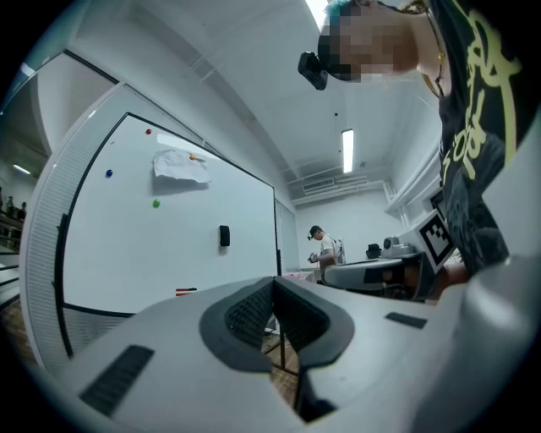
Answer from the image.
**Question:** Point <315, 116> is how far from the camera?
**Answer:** Point <315, 116> lies at roughly 204.3 centimeters from the camera.

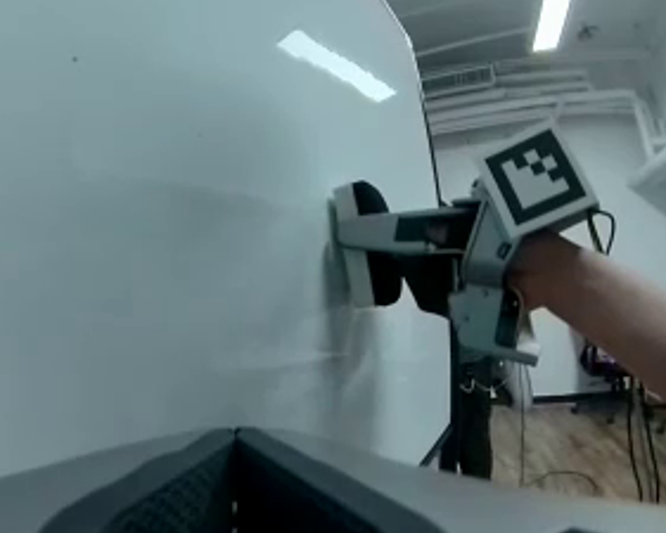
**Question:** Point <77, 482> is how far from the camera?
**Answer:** Point <77, 482> lies at roughly 6.0 centimeters from the camera.

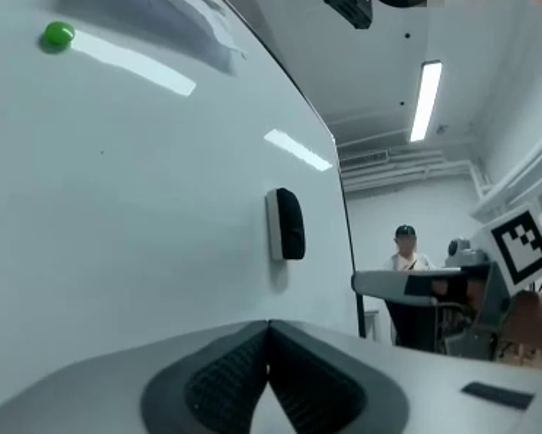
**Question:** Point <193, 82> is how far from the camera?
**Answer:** Point <193, 82> lies at roughly 25.0 centimeters from the camera.

